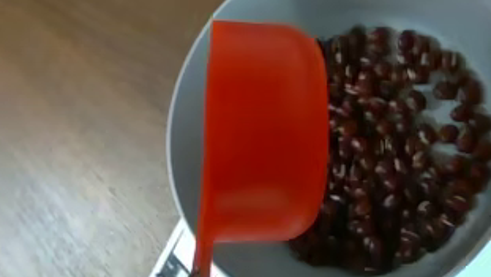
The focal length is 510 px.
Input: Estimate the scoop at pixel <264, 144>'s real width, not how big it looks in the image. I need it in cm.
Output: 3.2 cm
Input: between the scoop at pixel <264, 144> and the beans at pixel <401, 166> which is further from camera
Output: The beans
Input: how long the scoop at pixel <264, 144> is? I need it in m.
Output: 0.059 m
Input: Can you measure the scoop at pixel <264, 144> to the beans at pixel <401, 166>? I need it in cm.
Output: 7.9 cm
